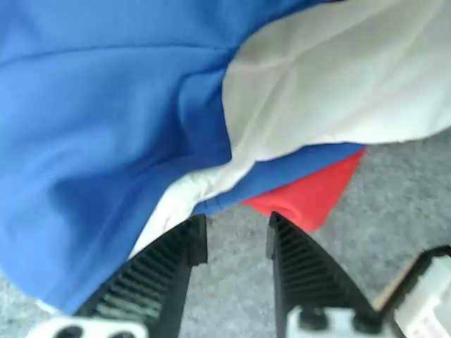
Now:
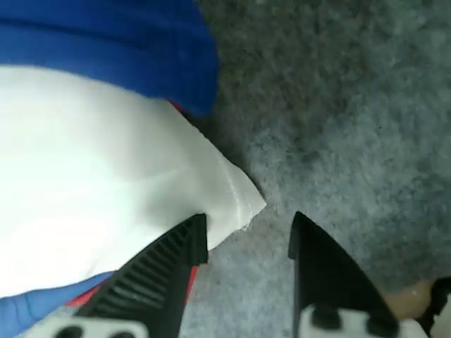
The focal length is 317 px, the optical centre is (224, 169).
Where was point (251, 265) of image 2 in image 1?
[376, 197]
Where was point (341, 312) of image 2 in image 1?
on the gripper
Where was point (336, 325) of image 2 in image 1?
on the gripper
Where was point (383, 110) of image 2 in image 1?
out of view
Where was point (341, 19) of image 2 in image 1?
out of view
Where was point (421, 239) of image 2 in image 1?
out of view
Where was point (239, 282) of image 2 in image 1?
[360, 211]
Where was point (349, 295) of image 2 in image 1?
on the gripper
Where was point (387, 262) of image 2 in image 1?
out of view
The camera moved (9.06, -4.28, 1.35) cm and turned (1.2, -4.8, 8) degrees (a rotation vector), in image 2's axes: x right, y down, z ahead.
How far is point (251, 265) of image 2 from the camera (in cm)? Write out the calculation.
Same point in image 1: (376, 197)
Lens distortion: small
Corrected for the turn = (376, 197) rotated by (-1.2, 4.8, -8) degrees = (413, 181)
Shift in x = 413 - 251 = 162 px
Pixels from centre = 413 - 224 = 189 px
Depth = (focal length * move right - pixels from centre * move ahead) / shift = (317 * 9.06 - 189 * 1.35) / 162 = (2872.02 - 255.15) / 162 = 2616.87 / 162 = 16.2 cm
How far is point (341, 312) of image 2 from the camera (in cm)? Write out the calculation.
Same point in image 1: it moves with the camera, so can't triangulate
Depth: about 7.5 cm
